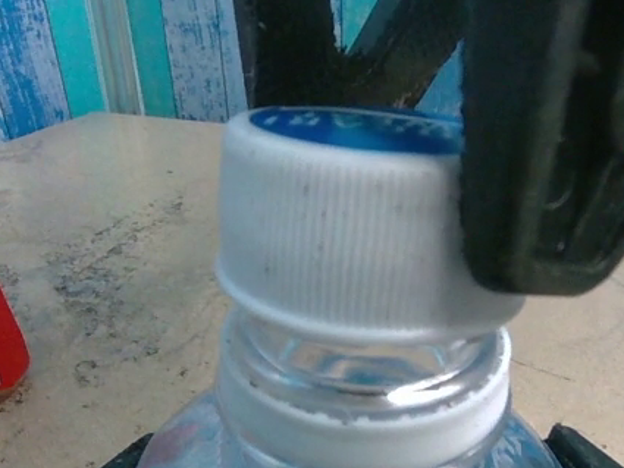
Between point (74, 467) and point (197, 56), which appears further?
point (197, 56)

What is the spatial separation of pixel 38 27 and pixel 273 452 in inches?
29.34

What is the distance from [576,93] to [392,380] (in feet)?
0.126

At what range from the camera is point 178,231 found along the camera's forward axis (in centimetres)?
43.0

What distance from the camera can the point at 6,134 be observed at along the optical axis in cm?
66.7

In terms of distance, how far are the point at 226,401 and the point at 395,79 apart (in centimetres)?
4.6

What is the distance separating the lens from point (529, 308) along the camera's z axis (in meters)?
0.322

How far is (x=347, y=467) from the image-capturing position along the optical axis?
0.210 ft

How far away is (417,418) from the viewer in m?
0.063

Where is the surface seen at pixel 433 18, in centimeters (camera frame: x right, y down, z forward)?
(1.6, -2.8, 7.4)

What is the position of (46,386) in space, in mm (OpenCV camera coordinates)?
(-125, 72, 274)

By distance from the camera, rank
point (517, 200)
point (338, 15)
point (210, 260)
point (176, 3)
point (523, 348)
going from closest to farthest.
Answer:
point (517, 200)
point (523, 348)
point (210, 260)
point (338, 15)
point (176, 3)

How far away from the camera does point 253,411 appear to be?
67 millimetres

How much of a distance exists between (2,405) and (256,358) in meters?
0.245

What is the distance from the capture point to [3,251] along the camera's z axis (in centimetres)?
40.6

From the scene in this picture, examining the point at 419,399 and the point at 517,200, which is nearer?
the point at 517,200

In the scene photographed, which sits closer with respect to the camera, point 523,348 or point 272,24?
point 272,24

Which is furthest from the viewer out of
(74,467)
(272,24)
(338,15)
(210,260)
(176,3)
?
(176,3)

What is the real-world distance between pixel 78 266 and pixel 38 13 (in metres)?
0.442

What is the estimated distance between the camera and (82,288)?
357 millimetres

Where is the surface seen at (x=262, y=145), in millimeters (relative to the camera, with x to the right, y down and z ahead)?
(-5, -8, 55)

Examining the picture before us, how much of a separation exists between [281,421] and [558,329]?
10.91 inches

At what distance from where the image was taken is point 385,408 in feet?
0.206
